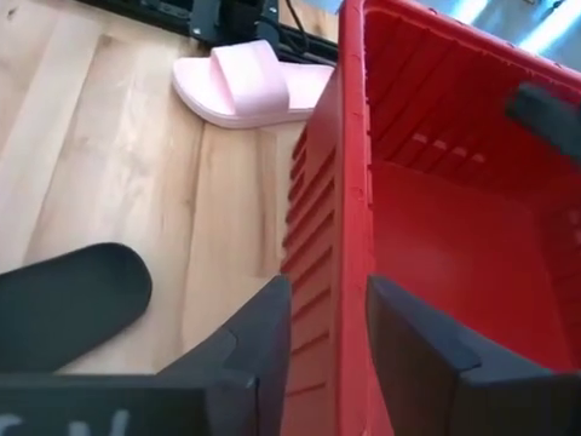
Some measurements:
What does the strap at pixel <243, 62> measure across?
I'd put it at 0.072 meters.
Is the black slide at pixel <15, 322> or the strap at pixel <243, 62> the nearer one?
Should be the black slide.
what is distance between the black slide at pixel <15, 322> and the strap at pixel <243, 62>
Roughly 0.354 meters.
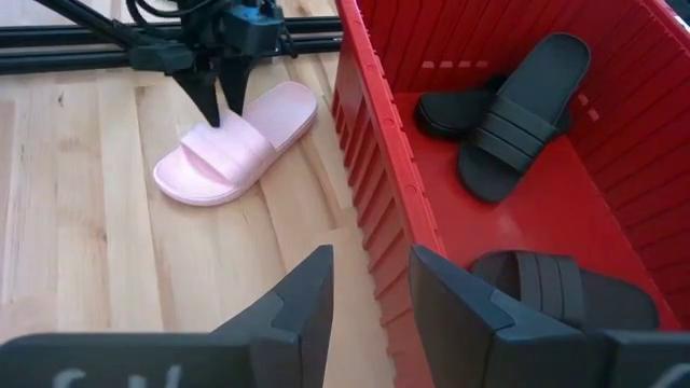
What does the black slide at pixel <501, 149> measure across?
I'd put it at 0.092 meters.
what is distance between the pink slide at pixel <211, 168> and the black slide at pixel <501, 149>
Roughly 0.379 meters.
